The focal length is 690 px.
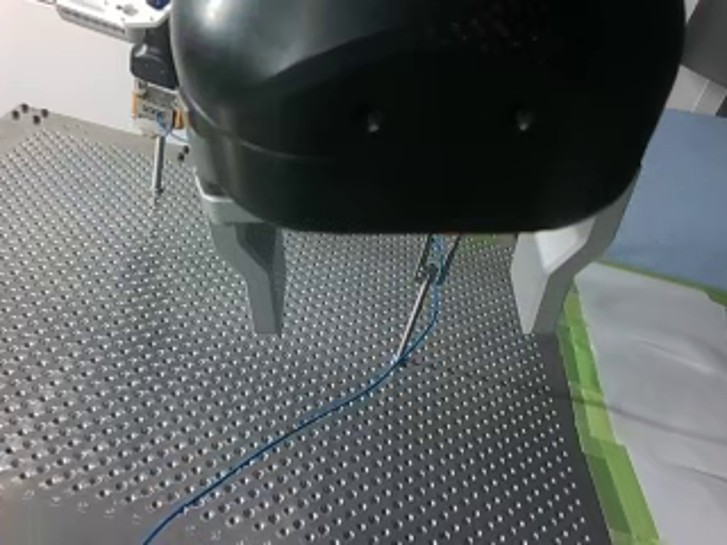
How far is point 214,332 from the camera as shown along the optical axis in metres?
0.70

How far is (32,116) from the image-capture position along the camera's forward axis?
1.01m

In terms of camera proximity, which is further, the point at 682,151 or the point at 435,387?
the point at 682,151

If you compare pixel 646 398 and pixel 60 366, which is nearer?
pixel 60 366

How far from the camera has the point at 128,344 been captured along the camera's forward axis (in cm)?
65.8

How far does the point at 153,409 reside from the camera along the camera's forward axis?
1.955 feet

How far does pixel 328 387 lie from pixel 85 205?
400mm

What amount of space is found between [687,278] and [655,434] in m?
0.49

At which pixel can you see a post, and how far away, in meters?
(416, 307), 0.703 meters

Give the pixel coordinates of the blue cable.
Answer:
(314, 418)

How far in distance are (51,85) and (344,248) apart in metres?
0.93

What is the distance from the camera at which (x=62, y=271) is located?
0.72 m

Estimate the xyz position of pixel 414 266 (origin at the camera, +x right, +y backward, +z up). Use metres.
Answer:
(0.068, -0.926, 0.008)

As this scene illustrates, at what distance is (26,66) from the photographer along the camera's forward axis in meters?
1.47

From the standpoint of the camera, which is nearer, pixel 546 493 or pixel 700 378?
pixel 546 493

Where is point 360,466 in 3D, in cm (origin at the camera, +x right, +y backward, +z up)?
(-0.3, -60.1, -17.1)

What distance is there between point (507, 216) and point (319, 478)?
0.52 m

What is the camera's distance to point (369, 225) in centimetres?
10.2

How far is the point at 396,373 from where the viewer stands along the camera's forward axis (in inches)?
28.52
